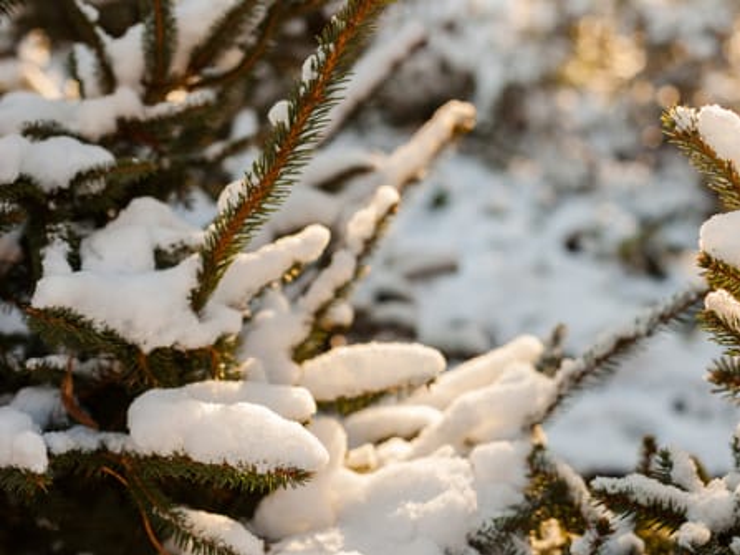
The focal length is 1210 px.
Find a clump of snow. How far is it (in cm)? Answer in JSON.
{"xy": [139, 305], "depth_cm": 56.0}
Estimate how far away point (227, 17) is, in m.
0.662
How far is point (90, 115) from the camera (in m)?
0.664
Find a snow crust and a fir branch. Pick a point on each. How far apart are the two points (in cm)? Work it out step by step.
Snow crust: at (212, 434), depth: about 54.0 cm
Fir branch: at (216, 474), depth: about 53.7 cm
Difference across the image: about 1.7 cm
Depth difference = 54.0 - 53.7 = 0.3 cm
Distance = sqrt(difference across the image^2 + depth difference^2) = sqrt(1.7^2 + 0.3^2) = 1.7 cm
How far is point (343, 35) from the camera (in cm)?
51.9
